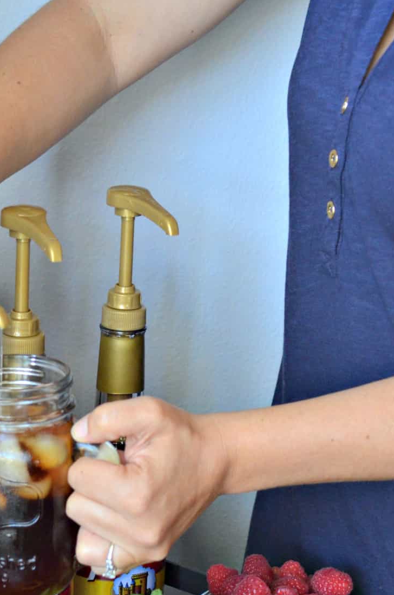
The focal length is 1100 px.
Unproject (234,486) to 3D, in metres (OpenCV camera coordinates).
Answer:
(0.03, 0.14, 0.79)

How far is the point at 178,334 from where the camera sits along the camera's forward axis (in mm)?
1298

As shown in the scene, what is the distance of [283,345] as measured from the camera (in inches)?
44.7

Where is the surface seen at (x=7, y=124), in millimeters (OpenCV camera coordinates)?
(-149, -136, 868)

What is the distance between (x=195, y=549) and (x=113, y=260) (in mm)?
383

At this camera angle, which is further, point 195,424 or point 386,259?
point 386,259

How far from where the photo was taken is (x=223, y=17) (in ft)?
3.47

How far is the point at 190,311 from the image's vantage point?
51.1 inches

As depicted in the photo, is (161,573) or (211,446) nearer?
(211,446)

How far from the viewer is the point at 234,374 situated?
135 cm

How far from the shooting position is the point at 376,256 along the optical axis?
95 centimetres

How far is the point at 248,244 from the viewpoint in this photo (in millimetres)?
1310

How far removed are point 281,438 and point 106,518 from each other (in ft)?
0.48

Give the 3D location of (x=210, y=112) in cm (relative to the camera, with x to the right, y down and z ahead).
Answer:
(2, -21, 125)

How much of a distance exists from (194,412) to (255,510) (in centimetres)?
20

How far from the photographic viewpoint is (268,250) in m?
1.32

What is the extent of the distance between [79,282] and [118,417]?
1.62 ft

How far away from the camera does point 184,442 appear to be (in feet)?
2.41

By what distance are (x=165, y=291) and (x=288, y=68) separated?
0.29m

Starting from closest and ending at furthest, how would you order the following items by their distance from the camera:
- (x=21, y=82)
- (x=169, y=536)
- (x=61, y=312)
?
(x=169, y=536)
(x=21, y=82)
(x=61, y=312)

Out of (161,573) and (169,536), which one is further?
(161,573)

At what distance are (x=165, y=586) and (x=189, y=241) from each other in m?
0.39

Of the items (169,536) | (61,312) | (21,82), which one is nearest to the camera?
(169,536)
